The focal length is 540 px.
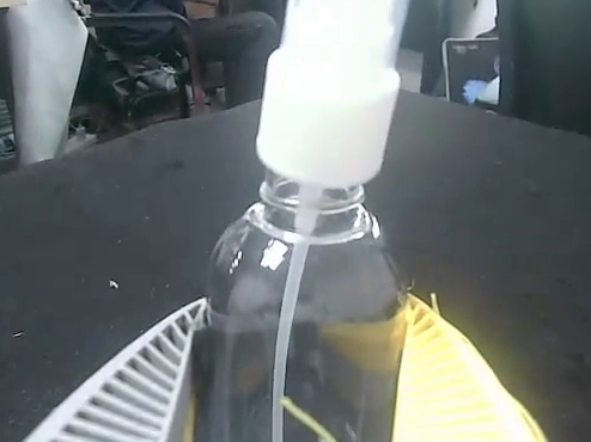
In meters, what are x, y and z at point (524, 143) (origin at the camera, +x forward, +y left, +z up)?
(0.384, -0.160, 0.054)

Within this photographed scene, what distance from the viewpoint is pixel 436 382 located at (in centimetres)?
9.8

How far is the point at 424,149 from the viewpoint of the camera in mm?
377

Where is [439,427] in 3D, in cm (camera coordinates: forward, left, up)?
(8.9, -2.3, -3.3)

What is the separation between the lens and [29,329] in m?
0.225

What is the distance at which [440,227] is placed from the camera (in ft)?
0.954

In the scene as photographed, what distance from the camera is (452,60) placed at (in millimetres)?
1026

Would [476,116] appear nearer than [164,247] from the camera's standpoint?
No

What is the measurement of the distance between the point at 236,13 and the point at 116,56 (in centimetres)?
42.2

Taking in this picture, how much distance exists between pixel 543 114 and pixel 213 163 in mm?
385

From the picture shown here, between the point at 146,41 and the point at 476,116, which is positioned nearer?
the point at 476,116

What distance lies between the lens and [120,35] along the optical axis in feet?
5.445

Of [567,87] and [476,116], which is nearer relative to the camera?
[476,116]

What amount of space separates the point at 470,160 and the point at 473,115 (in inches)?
3.49

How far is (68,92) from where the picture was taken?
5.026 ft

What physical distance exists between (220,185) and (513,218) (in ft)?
0.557

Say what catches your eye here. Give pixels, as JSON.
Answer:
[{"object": "clear upright bottle", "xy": [305, 292]}]

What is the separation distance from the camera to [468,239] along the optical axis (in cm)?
28.0
